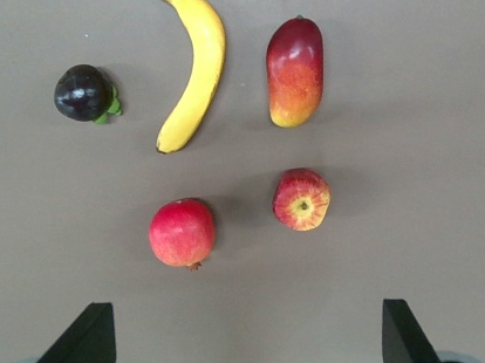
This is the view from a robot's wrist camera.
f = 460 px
To line the gripper up with the banana, it needs to move 3.0 in to the left.
For the fingertips to be even with the banana, the arm must advance 13.4 in.
In the wrist camera image, the vertical offset of the banana from the gripper's pointing line is 6.5 in up.
